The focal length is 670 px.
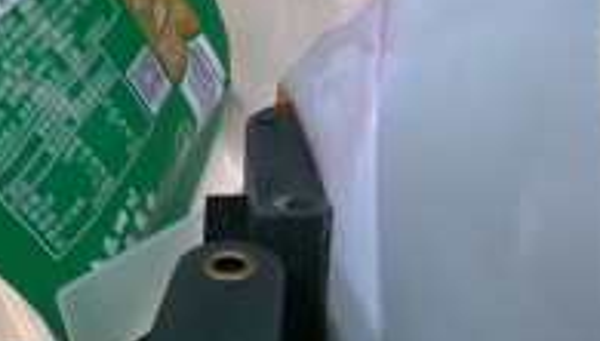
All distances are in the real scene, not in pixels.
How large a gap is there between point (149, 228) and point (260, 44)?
0.10 metres

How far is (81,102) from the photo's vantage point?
21.9 centimetres

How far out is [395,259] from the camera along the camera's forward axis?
0.08m

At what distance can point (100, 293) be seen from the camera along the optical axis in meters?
0.20

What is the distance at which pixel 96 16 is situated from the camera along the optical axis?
0.745ft

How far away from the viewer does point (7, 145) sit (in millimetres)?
194

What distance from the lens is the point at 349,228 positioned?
0.08 metres

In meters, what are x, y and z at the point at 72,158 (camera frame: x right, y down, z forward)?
(-0.075, -0.004, 0.214)

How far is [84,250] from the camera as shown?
8.60 inches

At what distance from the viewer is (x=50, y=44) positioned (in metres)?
0.21

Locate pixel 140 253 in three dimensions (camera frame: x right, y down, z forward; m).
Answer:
(-0.050, 0.025, 0.206)

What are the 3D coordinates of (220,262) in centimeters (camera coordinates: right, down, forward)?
(-0.9, 1.0, 7.5)

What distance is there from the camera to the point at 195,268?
72mm
